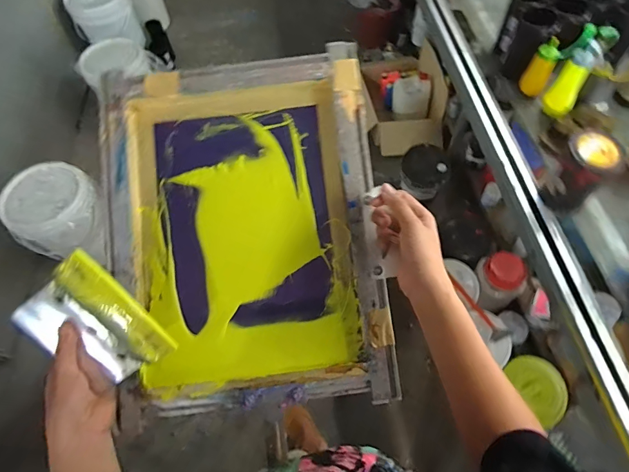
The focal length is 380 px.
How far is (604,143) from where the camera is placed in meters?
0.75

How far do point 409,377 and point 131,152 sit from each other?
1.13 m

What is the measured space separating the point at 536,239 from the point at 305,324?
0.62m

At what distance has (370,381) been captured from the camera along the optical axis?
1.632ft

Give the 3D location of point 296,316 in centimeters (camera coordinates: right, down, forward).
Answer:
(-2.4, 11.3, 54.1)

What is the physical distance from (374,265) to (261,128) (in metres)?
0.27

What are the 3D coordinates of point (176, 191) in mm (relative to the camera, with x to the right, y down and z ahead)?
(-202, -65, 581)

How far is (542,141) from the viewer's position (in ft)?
3.27

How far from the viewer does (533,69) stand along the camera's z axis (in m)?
1.04

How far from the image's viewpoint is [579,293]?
73.0cm

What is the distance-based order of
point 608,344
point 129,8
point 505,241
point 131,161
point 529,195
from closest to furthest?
1. point 131,161
2. point 608,344
3. point 529,195
4. point 505,241
5. point 129,8

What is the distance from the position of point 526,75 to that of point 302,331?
100.9 centimetres

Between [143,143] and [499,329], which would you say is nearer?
[143,143]

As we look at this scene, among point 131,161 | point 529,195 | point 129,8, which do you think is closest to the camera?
point 131,161

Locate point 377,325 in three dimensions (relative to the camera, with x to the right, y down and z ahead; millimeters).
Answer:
(85, 120, 504)

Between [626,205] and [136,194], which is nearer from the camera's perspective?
[136,194]

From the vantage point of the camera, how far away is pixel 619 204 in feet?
2.91

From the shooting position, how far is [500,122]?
3.363 ft

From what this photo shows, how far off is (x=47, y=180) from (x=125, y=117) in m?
1.35

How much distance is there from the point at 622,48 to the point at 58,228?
6.841ft

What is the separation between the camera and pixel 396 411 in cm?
131.4

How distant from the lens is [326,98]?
57.2 centimetres

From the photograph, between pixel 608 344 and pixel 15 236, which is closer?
pixel 608 344
